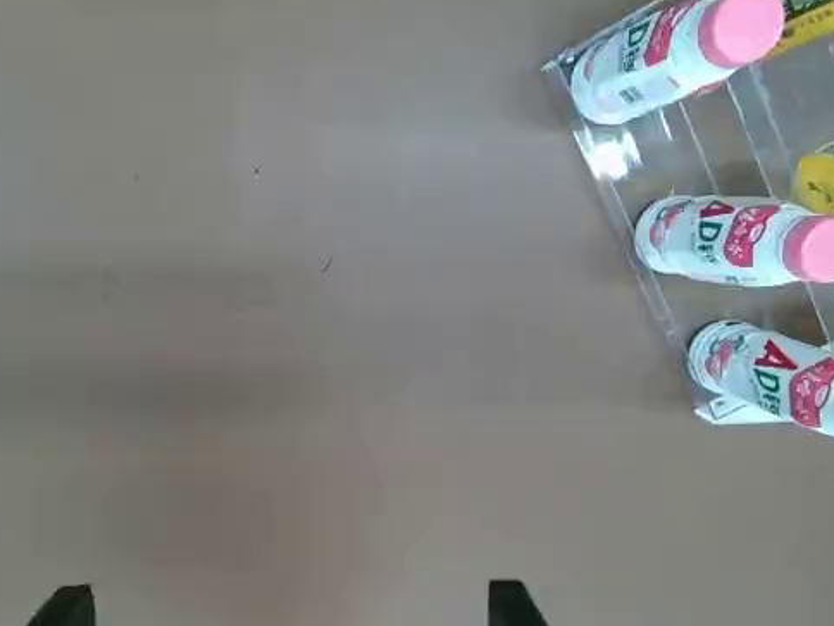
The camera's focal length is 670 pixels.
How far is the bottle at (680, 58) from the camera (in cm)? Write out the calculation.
True size ≈ 5.4 cm
Edges: (661, 11), (694, 91)
Apparent size = √((694 - 661)² + (91 - 11)²) = 87 px
Depth = focal length × true size / apparent size = 670 × 5.4 / 87 = 41.6 cm
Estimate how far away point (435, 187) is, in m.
0.570
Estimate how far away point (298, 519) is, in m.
0.636
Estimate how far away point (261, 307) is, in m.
0.592
